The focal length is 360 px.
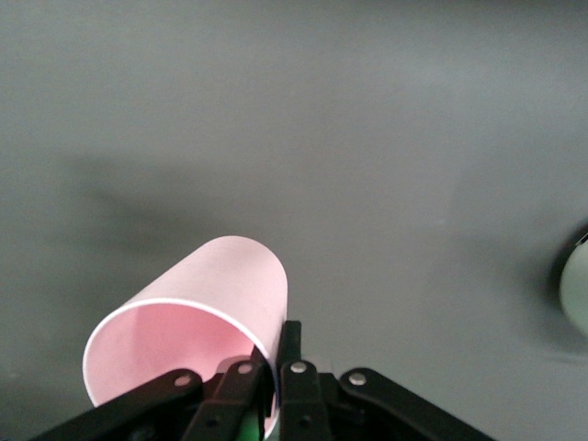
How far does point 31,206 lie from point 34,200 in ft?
0.042

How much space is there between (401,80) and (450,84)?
0.070 metres

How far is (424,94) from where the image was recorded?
0.504 meters

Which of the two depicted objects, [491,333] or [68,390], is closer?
[491,333]

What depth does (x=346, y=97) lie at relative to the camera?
0.511 m

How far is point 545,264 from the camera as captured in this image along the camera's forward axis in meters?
0.588

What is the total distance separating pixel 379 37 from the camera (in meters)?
0.481

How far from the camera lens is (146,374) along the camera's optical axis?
0.191m

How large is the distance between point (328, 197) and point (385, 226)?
106 millimetres

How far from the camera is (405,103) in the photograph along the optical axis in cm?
51.0

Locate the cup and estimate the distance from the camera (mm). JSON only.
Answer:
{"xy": [220, 302], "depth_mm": 145}

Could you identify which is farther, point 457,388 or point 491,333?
point 457,388

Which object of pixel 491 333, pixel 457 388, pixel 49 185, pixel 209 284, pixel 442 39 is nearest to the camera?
pixel 209 284

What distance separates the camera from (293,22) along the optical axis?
0.480 metres

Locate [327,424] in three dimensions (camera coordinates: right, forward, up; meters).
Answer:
(0.008, 0.086, -0.049)

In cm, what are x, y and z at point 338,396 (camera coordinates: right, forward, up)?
(1.3, 11.0, -5.4)

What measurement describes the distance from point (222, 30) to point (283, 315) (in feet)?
1.470

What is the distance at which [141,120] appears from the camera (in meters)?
0.536
